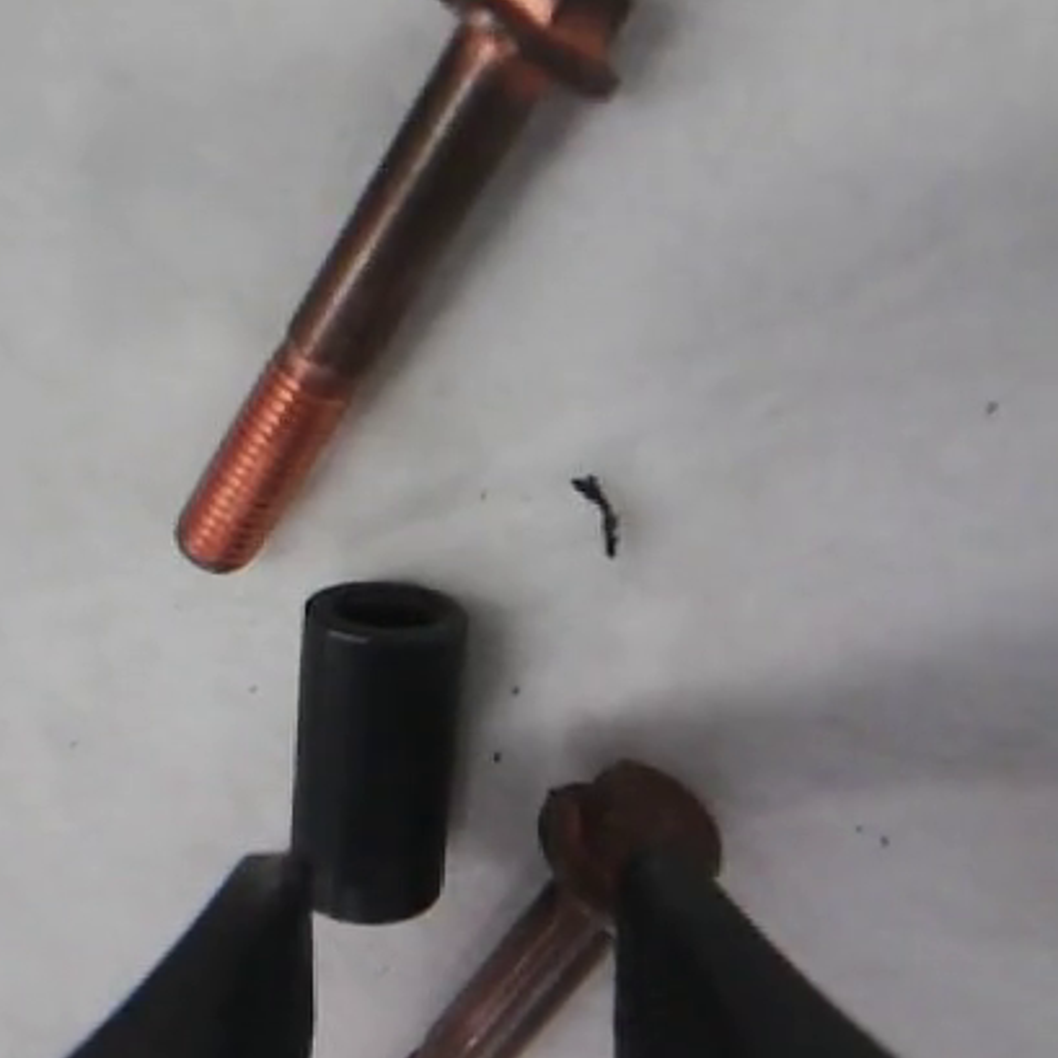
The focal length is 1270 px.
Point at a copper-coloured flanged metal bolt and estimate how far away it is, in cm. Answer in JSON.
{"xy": [402, 275], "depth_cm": 12.6}
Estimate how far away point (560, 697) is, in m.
0.144
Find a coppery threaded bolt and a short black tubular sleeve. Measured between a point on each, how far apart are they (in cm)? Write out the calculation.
Coppery threaded bolt: pixel (505, 1025), depth ≈ 14.8 cm
Short black tubular sleeve: pixel (381, 748), depth ≈ 13.6 cm
Offset in the image plane ≈ 3.7 cm
Depth offset = 14.8 - 13.6 = 1.2 cm
Distance = sqrt(offset in the image plane^2 + depth offset^2) = sqrt(3.7^2 + 1.2^2) = 3.9 cm
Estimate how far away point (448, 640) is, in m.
0.135
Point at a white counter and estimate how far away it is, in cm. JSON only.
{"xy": [958, 505], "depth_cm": 12.7}
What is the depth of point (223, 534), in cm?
14.1
